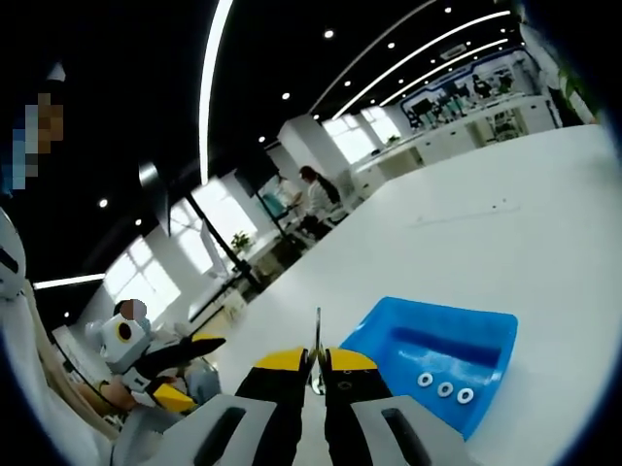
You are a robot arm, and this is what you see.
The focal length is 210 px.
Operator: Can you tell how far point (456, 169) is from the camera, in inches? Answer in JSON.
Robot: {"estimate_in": 22.6}
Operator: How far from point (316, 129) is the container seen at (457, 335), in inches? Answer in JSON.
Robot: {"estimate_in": 174.0}
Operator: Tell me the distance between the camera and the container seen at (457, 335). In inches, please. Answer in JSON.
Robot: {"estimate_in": 6.1}
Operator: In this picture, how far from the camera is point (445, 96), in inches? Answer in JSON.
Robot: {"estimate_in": 120.4}
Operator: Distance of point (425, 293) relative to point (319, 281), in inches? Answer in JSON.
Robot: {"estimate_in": 12.1}
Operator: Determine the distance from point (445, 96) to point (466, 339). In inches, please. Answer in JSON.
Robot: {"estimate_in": 219.4}
